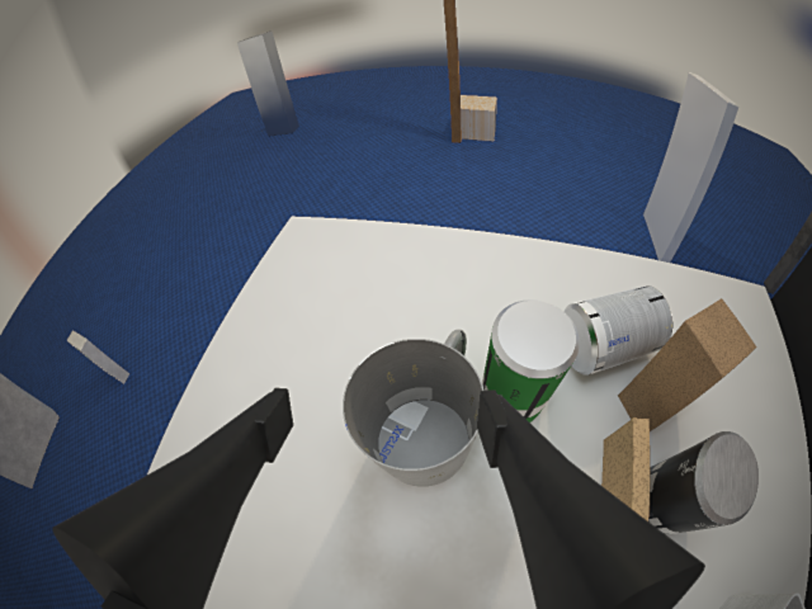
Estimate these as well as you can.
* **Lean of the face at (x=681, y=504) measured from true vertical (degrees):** 0
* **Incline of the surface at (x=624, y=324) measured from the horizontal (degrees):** 22
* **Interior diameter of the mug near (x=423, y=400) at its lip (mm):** 93
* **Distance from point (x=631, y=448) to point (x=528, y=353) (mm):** 130
